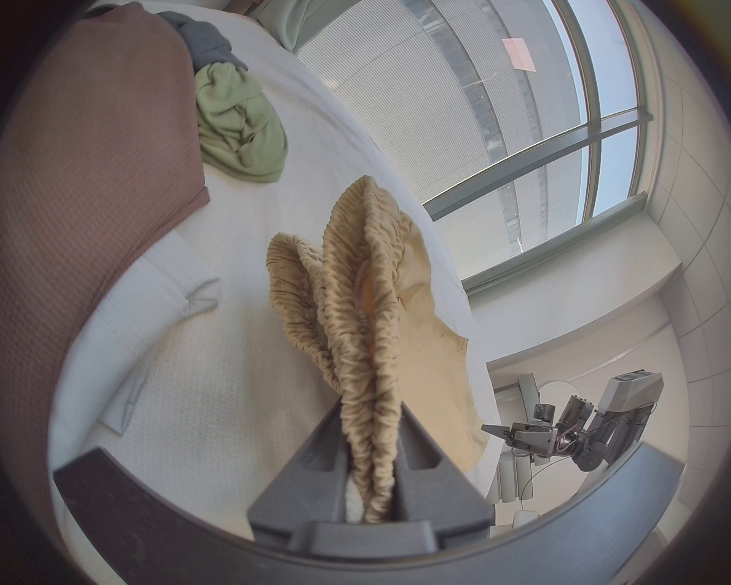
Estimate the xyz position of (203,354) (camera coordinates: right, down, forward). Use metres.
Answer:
(-0.079, 0.030, 0.077)

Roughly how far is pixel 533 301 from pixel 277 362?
2193mm

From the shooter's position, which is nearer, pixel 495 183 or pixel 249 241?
pixel 249 241

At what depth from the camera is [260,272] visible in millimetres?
121

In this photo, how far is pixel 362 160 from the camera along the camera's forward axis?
440mm

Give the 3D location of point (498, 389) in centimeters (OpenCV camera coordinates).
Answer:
(156.2, 113.6, 189.5)

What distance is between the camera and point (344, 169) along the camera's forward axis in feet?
0.997

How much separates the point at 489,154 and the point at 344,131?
1.200m

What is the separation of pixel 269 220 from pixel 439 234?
1370 mm

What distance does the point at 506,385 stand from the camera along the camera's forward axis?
1867mm

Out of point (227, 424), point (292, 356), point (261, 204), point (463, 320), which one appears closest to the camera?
point (227, 424)

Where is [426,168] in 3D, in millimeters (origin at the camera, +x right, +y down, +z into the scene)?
(410, -834, 1156)

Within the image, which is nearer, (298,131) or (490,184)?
(298,131)

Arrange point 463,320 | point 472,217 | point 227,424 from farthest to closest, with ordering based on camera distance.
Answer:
point 472,217
point 463,320
point 227,424

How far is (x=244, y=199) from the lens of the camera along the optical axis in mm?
127

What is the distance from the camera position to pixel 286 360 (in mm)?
115

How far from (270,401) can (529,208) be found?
2.043 m

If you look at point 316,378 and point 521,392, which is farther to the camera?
point 521,392

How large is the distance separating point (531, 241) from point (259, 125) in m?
2.350

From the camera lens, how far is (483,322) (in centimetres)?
180.5

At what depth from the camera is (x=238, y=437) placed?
0.238 feet

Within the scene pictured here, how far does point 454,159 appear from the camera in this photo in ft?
3.584

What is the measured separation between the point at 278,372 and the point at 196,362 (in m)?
0.047
